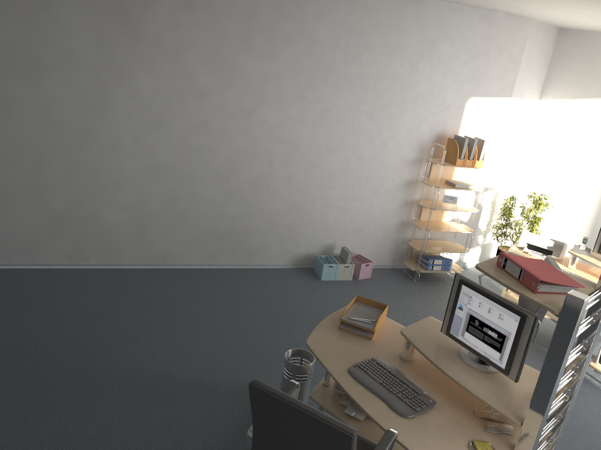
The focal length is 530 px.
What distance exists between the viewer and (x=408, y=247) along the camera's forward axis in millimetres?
6403

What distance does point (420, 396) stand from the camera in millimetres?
2761

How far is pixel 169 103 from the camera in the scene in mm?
4987

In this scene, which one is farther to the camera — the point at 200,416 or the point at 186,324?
the point at 186,324

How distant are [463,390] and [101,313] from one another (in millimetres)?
3039

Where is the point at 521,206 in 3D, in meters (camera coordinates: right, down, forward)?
(2.64, -0.22, 6.35)

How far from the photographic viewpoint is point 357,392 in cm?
276

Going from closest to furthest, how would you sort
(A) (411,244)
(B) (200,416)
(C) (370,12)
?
(B) (200,416) < (C) (370,12) < (A) (411,244)

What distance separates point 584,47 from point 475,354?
16.3 ft

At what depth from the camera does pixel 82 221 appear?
5.12 m

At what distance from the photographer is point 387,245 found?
6300mm

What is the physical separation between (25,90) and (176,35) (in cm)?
138

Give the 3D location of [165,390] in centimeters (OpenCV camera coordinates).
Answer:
(-93, 114, 369)

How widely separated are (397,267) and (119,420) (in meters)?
3.91

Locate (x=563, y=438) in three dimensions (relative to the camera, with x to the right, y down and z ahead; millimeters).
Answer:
(1878, 1530, 3797)

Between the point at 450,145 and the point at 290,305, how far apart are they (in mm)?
2502

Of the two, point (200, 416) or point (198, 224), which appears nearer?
point (200, 416)

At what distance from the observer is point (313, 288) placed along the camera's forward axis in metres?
5.56

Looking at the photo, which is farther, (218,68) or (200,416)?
(218,68)

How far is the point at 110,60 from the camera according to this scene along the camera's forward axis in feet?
15.5

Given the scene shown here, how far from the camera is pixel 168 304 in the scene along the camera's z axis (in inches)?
189

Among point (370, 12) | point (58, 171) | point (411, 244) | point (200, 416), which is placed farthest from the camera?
point (411, 244)

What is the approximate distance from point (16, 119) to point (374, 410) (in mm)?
3928
